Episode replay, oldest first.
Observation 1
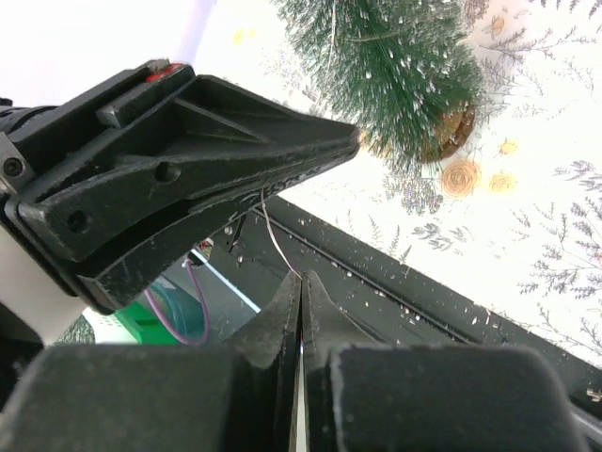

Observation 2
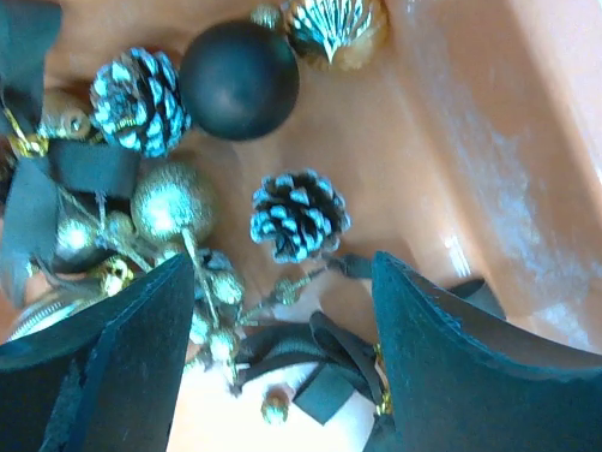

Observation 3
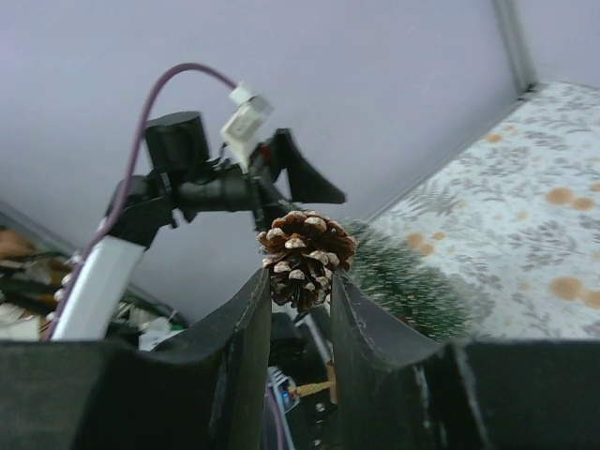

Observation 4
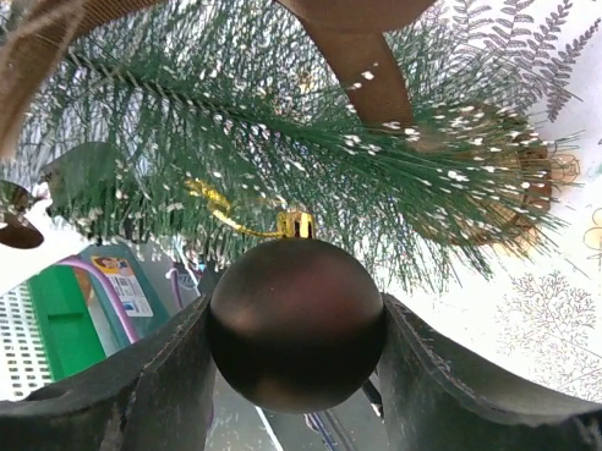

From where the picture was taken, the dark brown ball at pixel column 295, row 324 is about 11.7cm away.
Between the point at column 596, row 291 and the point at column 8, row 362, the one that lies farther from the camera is the point at column 8, row 362.
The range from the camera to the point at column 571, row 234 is 23.7cm.
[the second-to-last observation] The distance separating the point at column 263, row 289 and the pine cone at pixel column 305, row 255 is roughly 4.1cm.
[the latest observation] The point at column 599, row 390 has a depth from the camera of 22.4cm.
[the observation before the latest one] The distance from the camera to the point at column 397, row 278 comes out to 34.2cm.
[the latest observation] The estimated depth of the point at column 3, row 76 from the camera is 9.6cm.
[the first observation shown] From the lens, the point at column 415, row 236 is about 41.0cm away.
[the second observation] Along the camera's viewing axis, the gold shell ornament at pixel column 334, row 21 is 17.1cm out.
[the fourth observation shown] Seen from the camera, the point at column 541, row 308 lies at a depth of 24.7cm.
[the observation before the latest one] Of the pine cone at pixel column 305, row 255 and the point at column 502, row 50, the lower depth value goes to the pine cone at pixel column 305, row 255.
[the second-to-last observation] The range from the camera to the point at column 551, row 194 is 64.1cm.
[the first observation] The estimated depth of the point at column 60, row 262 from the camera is 12.6cm.
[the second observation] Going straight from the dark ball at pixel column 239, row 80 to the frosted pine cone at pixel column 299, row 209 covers 5.4cm.
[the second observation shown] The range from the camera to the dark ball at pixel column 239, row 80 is 16.9cm.
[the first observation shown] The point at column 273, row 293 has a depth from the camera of 53.5cm.
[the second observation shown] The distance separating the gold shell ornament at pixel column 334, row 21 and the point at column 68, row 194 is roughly 12.3cm.
